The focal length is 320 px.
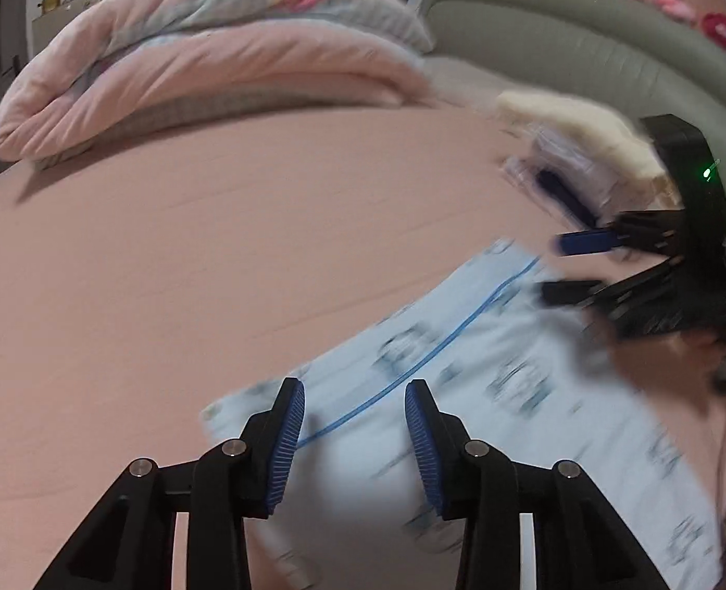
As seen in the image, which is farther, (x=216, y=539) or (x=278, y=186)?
(x=278, y=186)

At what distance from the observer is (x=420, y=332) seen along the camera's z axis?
20.6 cm

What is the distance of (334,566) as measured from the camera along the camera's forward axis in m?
0.108

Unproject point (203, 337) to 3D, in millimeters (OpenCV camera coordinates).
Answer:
(-105, 28, 192)

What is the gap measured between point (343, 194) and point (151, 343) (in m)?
0.230

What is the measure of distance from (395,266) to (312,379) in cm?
11.6

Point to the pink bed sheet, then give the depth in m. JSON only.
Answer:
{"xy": [201, 269], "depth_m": 0.234}

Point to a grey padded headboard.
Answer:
(565,35)

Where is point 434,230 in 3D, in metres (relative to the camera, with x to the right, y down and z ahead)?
(0.066, -0.060, 0.289)

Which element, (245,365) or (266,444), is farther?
(245,365)

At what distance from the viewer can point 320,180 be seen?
0.340 meters

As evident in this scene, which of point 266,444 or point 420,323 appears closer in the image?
point 266,444

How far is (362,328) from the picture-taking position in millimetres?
209

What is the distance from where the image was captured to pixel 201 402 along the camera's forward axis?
0.534ft

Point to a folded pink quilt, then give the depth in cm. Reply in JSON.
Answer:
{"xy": [211, 66], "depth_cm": 38.2}

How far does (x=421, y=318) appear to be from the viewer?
0.706 ft

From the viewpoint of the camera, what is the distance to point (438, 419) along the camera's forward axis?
94mm

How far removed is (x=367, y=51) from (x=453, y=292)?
0.511 metres

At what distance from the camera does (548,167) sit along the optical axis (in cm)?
33.5

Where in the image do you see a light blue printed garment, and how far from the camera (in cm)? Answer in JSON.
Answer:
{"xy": [487, 405], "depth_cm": 17.2}
